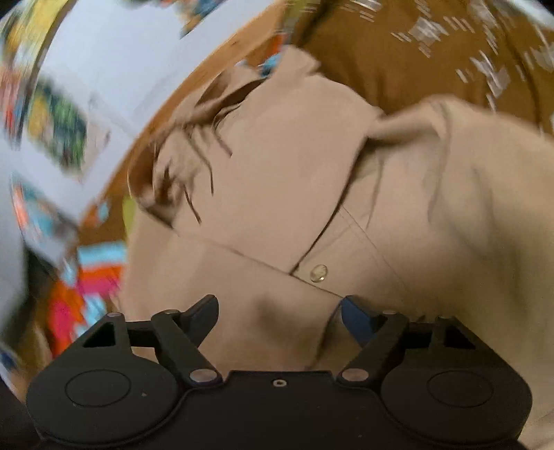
**Question:** If you measured from the camera, how much farther would pixel (x=314, y=106) be than pixel (x=330, y=247)? No need to be exact. Say it as you would aloud.
**Answer:** Four centimetres

**Question:** If you measured from the camera, how much farther would the patterned brown spread at (x=398, y=51) be than pixel (x=473, y=150)? No need to be exact. Say it as you would aloud.
**Answer:** Nine centimetres

**Question:** If you measured from the camera, how much farther would pixel (x=136, y=334) be than pixel (x=300, y=440)? No need to be exact. Say it as you would aloud.
**Answer:** Four centimetres

**Question:** How far away does pixel (x=114, y=326) sit from the point where this was shot? No need to be exact. Say it as you would aloud.
**Answer:** Seven centimetres

